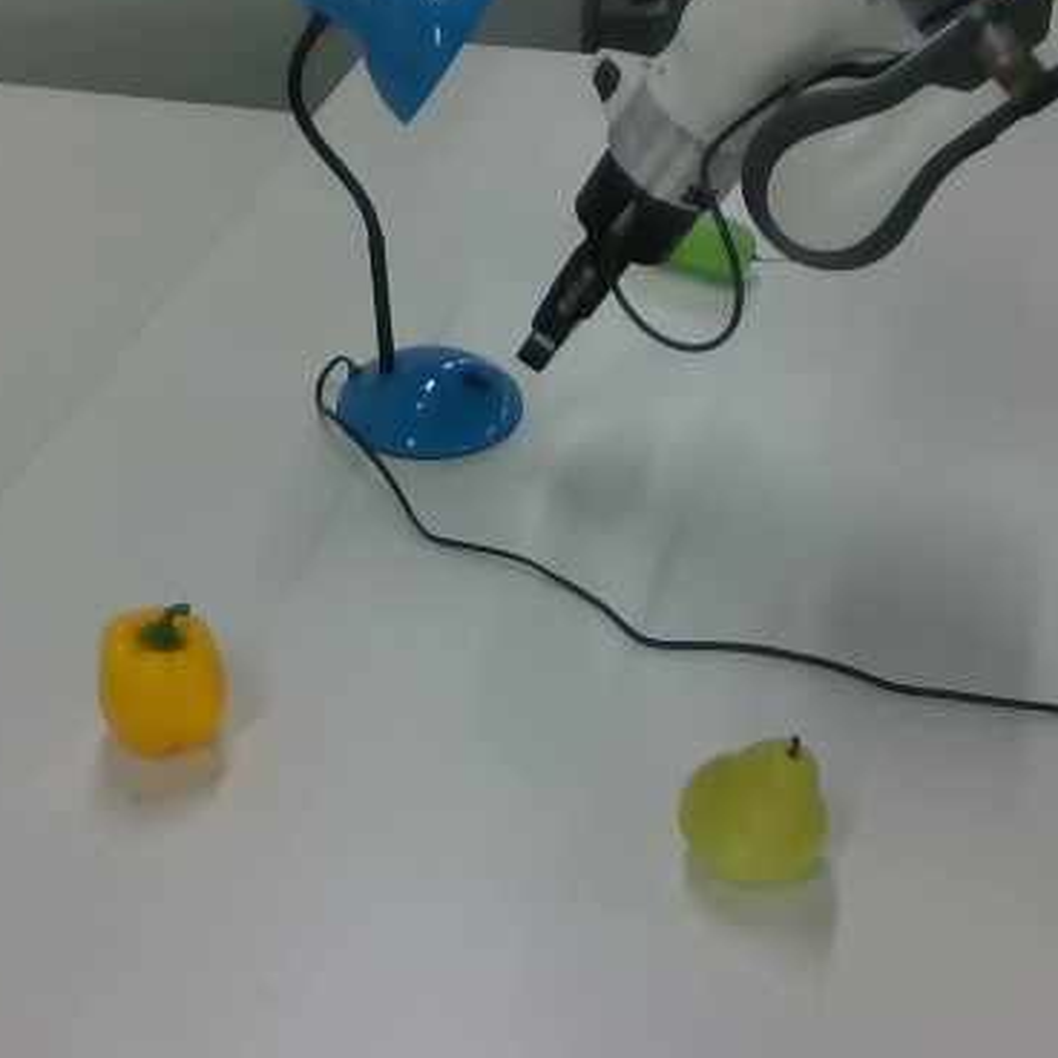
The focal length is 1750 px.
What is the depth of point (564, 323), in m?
1.153
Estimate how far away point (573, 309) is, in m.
1.139
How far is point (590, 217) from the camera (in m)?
1.130
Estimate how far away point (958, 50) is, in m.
0.906
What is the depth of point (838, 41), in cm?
101.7
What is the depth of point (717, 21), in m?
1.021
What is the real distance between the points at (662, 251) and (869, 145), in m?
0.213
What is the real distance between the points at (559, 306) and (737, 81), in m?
0.187
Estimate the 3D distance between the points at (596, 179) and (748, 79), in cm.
13.0
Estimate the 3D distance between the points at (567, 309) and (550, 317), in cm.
2.4
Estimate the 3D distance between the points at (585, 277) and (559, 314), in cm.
2.9
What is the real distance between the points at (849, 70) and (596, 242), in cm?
20.3
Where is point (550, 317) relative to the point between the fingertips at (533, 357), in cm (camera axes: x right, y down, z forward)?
0.4, -1.9, -8.3
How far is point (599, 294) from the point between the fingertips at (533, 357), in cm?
8.8
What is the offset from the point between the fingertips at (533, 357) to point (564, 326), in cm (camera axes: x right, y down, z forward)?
1.3, -1.3, -8.7
